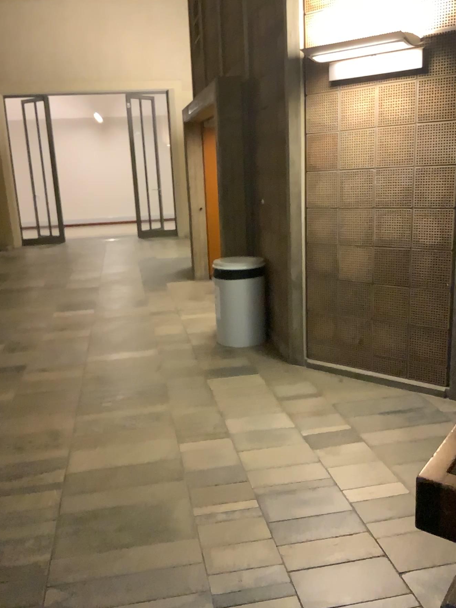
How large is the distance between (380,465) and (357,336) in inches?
48.7

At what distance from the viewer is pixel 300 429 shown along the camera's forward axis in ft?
10.7

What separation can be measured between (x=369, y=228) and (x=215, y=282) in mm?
1503

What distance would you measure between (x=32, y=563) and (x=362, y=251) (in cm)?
266

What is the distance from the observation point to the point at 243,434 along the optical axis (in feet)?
10.6

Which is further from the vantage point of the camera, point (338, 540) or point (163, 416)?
point (163, 416)

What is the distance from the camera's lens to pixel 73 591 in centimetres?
208

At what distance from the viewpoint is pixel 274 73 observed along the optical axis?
165 inches

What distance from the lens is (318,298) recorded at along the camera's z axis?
4042 millimetres

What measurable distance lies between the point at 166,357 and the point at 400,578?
2767mm

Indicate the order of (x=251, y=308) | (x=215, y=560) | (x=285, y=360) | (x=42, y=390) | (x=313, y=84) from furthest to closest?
(x=251, y=308)
(x=285, y=360)
(x=42, y=390)
(x=313, y=84)
(x=215, y=560)

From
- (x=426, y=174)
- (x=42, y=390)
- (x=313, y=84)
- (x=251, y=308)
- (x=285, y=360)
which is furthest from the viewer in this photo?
(x=251, y=308)

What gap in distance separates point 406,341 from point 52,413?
2350mm

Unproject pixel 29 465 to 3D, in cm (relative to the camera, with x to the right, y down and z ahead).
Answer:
(-105, 86, 295)

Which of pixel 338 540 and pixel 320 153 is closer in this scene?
pixel 338 540

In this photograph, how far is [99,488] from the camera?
272cm

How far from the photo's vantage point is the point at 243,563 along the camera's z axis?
219 centimetres

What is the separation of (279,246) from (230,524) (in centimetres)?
252

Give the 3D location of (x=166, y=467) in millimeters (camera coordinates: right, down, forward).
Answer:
(-320, 849, 2886)

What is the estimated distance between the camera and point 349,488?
104 inches

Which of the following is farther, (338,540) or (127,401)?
(127,401)

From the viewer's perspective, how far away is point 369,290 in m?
3.77

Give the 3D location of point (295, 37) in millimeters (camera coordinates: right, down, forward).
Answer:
(450, -1783, 3661)
